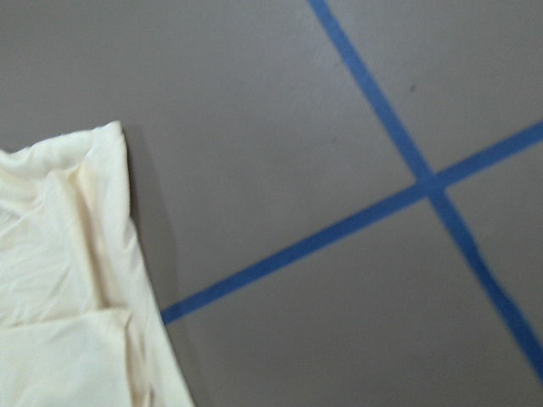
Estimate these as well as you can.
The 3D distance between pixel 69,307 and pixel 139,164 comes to 11.0 centimetres.
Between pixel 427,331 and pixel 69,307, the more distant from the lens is pixel 69,307.
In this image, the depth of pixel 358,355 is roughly 21.7 centimetres.
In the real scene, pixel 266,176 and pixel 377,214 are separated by 7.3 centimetres, point to point.
